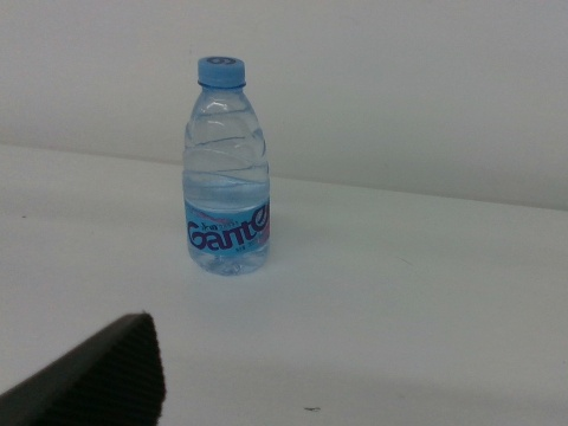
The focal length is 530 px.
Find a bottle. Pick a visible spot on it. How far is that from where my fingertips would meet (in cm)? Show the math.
Where the fingertips would meet: pixel (375, 360), depth ~ 11.9 cm
Bottle: pixel (225, 175), depth ~ 38.6 cm
Ahead = object depth - fingertip depth = 38.6 - 11.9 = 26.7 cm
Right of the fingertips ~ -9.1 cm
Down from the fingertips ~ -6.1 cm
Distance = sqrt(ahead**2 + right**2 + down**2) = sqrt(26.7**2 + (-9.1)**2 + (-6.1)**2) = 28.9 cm
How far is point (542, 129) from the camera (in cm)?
60.5
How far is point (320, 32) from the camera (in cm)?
57.6
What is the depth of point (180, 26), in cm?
58.7
